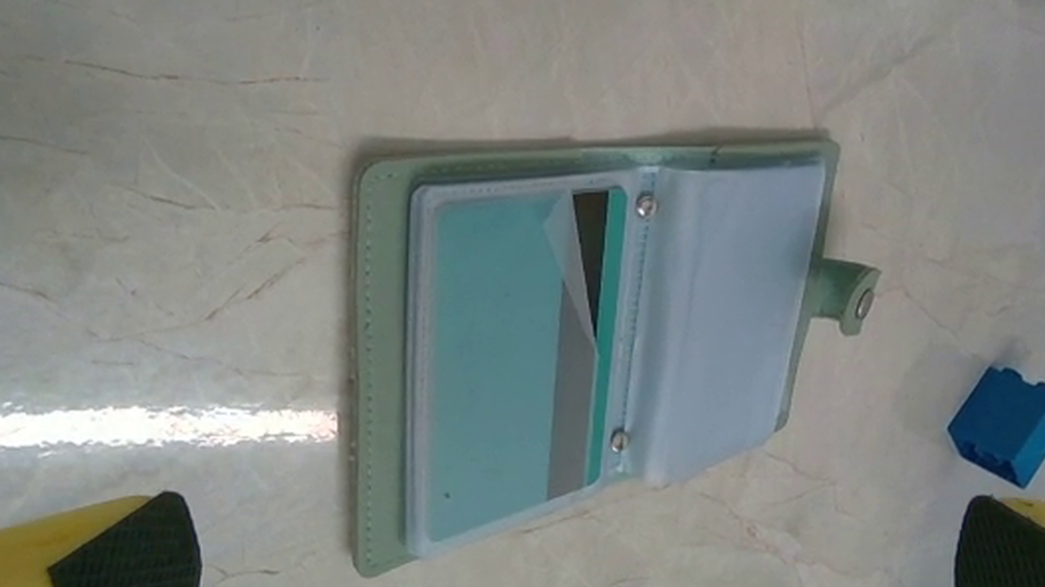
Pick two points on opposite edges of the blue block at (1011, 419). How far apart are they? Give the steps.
Actual size ≈ 4.7 cm
Edge pixels: (980, 467), (1036, 383)
Size in the image = √((1036 − 980)² + (467 − 383)²) = 101 px
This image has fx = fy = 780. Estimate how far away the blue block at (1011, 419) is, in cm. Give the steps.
Distance from the camera = focal length × actual size ÷ size in the image = 780 × 4.7 ÷ 101 = 36.3 cm
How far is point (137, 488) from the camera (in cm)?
15.7
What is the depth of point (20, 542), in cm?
7.5
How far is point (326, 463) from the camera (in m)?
0.181
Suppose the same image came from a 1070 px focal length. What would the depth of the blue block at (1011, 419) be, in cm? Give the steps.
Distance from the camera = focal length × actual size ÷ size in the image = 1070 × 4.7 ÷ 101 = 49.8 cm
